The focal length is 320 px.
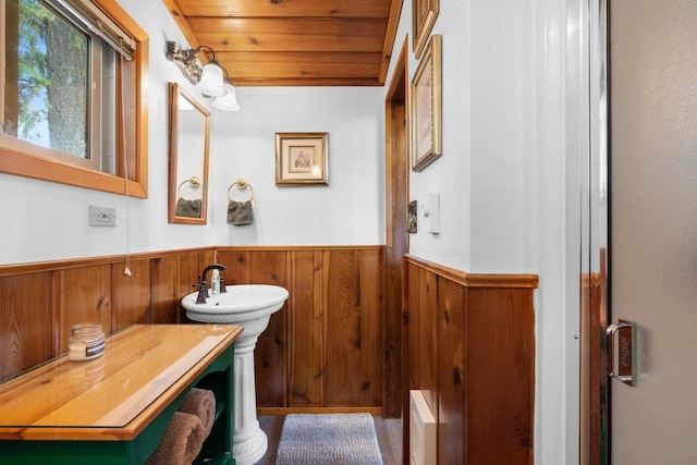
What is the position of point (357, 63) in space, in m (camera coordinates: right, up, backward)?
(0.06, 1.07, -2.03)

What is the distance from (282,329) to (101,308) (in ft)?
3.81

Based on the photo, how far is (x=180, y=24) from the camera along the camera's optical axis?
1673mm

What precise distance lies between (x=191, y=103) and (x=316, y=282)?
4.29ft

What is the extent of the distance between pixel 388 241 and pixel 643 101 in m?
1.56

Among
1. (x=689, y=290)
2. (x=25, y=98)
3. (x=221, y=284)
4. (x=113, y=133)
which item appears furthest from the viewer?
(x=221, y=284)

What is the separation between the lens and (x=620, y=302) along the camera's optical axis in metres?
0.62

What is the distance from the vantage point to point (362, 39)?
1.82 meters

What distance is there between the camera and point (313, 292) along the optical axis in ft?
7.07

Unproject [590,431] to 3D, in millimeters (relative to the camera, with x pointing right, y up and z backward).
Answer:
(522, -429, -690)

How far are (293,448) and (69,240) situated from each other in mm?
1545

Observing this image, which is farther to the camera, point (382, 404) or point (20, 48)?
point (382, 404)

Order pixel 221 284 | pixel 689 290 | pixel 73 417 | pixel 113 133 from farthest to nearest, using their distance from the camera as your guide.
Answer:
pixel 221 284 → pixel 113 133 → pixel 73 417 → pixel 689 290

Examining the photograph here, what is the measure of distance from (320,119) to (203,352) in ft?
5.55

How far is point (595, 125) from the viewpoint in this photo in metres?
0.66

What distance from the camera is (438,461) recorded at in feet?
3.31

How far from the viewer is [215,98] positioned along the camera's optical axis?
2.04 metres

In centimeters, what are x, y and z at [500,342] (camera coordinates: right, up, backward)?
(38, -27, -80)

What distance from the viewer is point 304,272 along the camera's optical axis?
2.17m

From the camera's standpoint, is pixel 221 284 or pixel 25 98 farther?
pixel 221 284

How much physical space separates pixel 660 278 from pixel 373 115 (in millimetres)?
1926

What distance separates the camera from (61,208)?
3.20 feet
